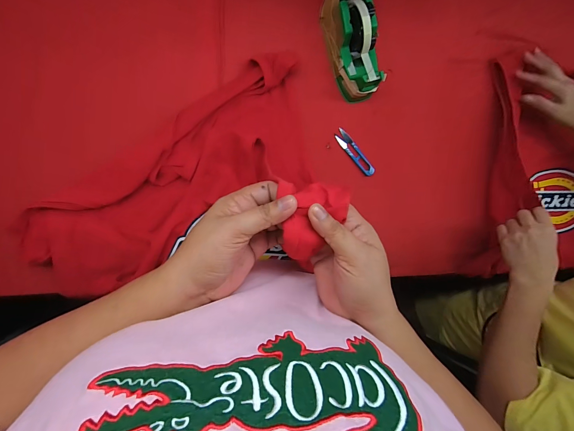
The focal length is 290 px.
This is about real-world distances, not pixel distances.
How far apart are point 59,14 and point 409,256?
2.504 ft

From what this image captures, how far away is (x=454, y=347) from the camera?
75.0 centimetres

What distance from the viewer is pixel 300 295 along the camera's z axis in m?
0.324

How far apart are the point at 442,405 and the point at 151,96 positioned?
621mm

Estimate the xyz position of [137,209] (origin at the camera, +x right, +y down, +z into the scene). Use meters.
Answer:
(-0.258, -0.010, 0.506)

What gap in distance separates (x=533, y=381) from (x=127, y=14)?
0.892 meters

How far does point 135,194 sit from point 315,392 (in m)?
0.449

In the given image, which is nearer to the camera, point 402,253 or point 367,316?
point 367,316

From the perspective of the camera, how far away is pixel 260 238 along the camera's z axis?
12.26 inches

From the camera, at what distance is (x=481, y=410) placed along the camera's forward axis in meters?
0.310

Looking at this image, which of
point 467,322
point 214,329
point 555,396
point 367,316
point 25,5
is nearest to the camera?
point 214,329

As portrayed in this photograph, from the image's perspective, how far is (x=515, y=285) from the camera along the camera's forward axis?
0.468m

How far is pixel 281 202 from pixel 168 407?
6.69 inches

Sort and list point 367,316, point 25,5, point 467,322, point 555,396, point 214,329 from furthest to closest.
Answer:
1. point 467,322
2. point 25,5
3. point 555,396
4. point 367,316
5. point 214,329

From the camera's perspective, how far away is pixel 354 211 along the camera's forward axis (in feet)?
0.971

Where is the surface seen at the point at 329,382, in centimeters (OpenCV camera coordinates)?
(2.8, 11.1, 19.5)

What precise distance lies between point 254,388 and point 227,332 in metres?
0.055

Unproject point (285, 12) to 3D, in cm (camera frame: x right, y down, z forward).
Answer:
(-0.2, -35.1, 50.7)

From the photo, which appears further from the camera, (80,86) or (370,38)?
(80,86)

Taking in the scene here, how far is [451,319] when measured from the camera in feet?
2.484

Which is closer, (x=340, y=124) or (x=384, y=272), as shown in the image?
(x=384, y=272)

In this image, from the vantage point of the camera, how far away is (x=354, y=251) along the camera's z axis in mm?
262

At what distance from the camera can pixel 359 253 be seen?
0.856 feet
